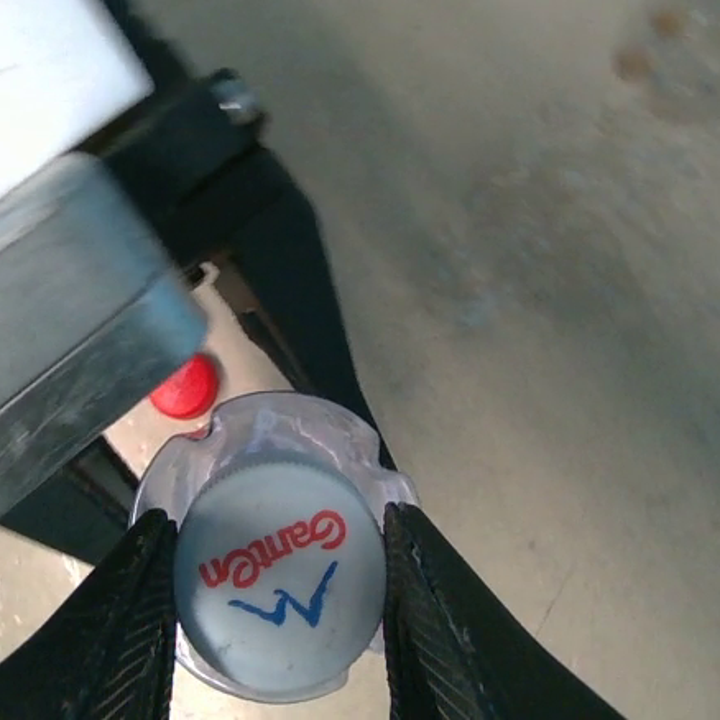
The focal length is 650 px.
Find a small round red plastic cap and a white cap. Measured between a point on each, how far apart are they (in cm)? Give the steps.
Small round red plastic cap: pixel (186, 395), depth ≈ 27.5 cm
White cap: pixel (278, 559), depth ≈ 9.0 cm
Difference in the image plane ≈ 3.8 cm
Depth difference = 27.5 − 9.0 = 18.5 cm
Total distance = √(difference in the image plane² + depth difference²) = √(3.8² + 18.5²) = 18.9 cm
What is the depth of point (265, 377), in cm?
28.1
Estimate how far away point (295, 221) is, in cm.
13.0
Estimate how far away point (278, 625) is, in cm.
8.9
